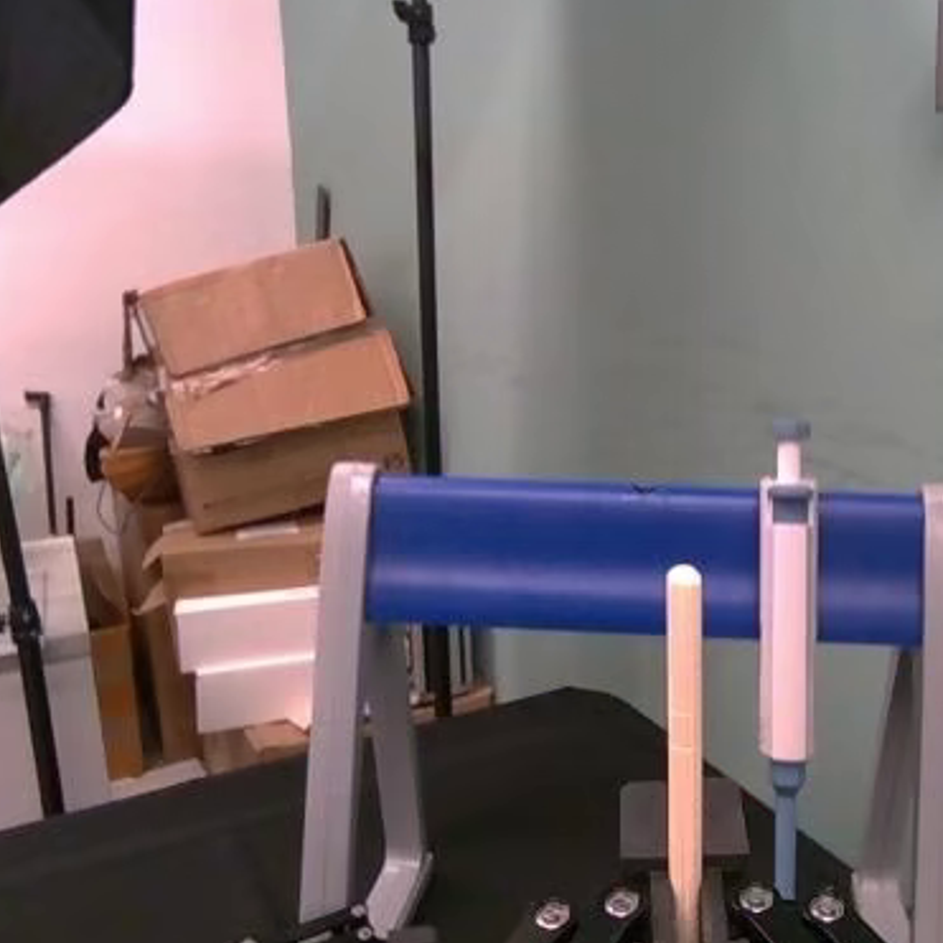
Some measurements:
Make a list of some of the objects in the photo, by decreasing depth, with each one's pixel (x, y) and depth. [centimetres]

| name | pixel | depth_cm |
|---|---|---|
| cardboard box | [138, 524] | 202.0 |
| cardboard box | [110, 634] | 198.7 |
| cardboard box | [174, 692] | 194.2 |
| cardboard box | [285, 474] | 173.4 |
| cardboard box | [326, 379] | 169.8 |
| cardboard box | [194, 324] | 166.9 |
| white box | [273, 624] | 165.9 |
| white box | [237, 695] | 165.4 |
| cardboard box | [257, 743] | 165.3 |
| cardboard box | [191, 563] | 164.7 |

